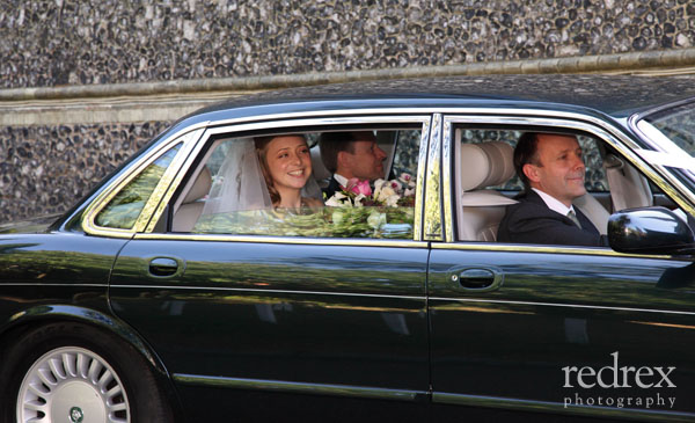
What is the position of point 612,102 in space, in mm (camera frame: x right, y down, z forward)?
(889, -366, 6879)

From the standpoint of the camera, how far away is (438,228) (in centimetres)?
693

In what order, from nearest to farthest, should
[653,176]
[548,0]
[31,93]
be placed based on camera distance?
[653,176] < [548,0] < [31,93]

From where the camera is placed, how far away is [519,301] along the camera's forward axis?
6.51 metres

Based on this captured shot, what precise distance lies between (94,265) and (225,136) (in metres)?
0.70

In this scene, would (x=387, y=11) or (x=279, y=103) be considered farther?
(x=387, y=11)

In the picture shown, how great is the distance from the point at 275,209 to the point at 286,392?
1.07 m

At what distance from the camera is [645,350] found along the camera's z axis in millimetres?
6168

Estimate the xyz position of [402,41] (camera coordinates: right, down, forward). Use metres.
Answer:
(0.69, -2.15, 25.87)

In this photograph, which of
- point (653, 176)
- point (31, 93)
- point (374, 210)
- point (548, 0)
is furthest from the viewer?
point (31, 93)

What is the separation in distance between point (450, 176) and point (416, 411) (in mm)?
813

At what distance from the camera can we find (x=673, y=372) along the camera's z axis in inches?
241

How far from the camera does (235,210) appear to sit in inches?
317

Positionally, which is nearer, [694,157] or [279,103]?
[694,157]

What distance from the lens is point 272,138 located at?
8.45 meters

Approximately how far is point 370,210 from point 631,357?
1.63m

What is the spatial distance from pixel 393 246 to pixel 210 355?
2.76 ft

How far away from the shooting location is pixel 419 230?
22.9ft

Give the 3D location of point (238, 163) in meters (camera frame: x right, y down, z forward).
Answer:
(-0.45, -0.19, 8.39)

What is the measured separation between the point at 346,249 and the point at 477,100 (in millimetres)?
693

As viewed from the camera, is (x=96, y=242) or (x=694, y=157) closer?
(x=694, y=157)

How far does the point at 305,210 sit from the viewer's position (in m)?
7.91

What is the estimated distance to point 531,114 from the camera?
22.6 feet
